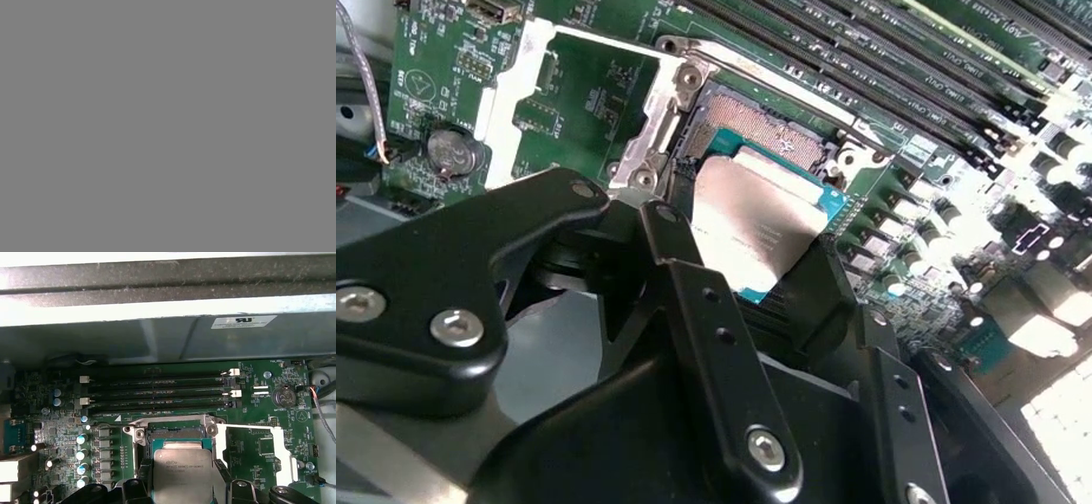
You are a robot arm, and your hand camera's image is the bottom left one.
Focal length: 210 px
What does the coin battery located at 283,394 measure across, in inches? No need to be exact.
1
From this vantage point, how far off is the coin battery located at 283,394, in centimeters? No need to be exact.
21
